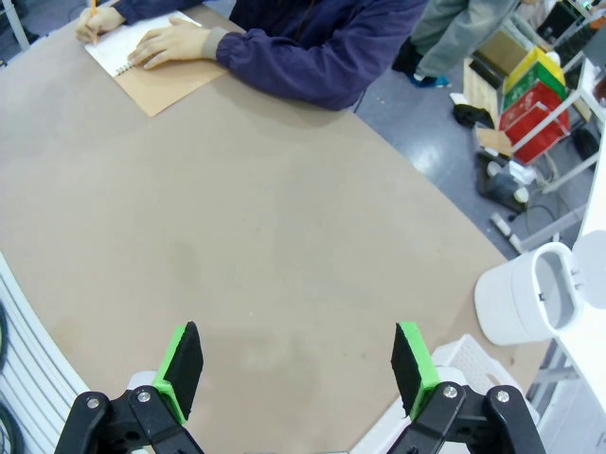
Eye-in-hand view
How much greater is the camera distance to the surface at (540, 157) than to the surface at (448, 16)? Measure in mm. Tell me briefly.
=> Looks like 460 mm.
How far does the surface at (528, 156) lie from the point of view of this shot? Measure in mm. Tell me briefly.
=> Roughly 1786 mm from the viewpoint.
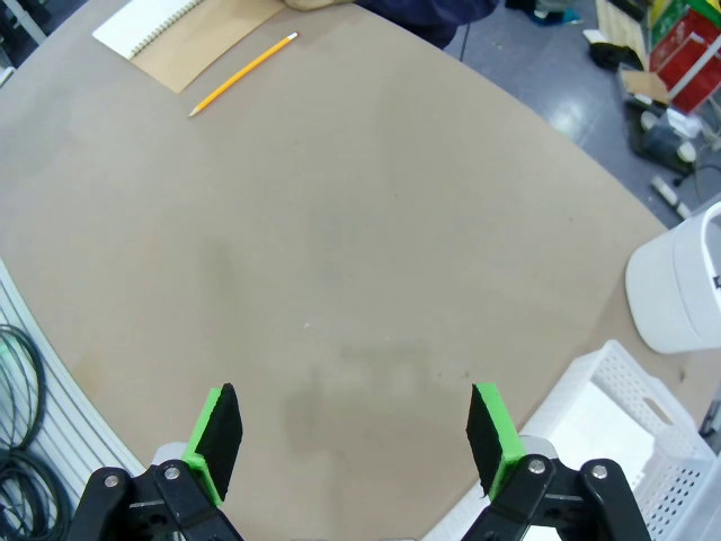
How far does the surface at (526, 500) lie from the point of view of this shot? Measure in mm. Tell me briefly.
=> Roughly 78 mm from the viewpoint.
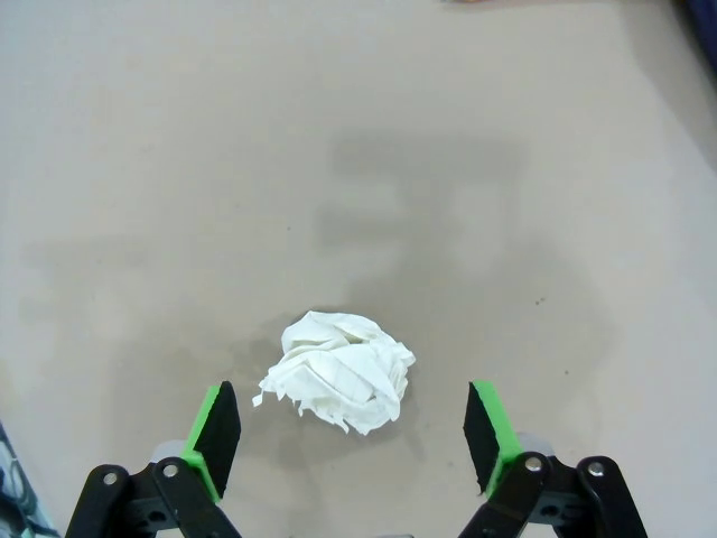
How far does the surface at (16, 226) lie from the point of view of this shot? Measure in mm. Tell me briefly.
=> Roughly 184 mm from the viewpoint.
